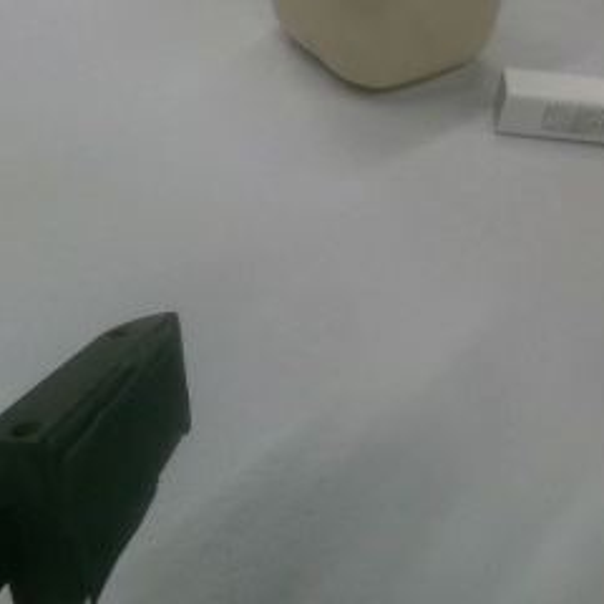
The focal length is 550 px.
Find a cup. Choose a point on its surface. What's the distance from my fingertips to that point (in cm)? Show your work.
Where the fingertips would meet: pixel (417, 338), depth ≈ 11.4 cm
Cup: pixel (391, 39), depth ≈ 20.5 cm
Forward = object depth - fingertip depth = 20.5 - 11.4 = 9.1 cm
Right of the fingertips ≈ -0.2 cm
Down from the fingertips ≈ -10.7 cm
Distance = √(forward² + right² + down²) = √(9.1² + (-0.2)² + (-10.7)²) = 14.0 cm
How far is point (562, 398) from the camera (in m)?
0.153
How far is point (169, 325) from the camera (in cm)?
9.1
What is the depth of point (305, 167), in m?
0.201
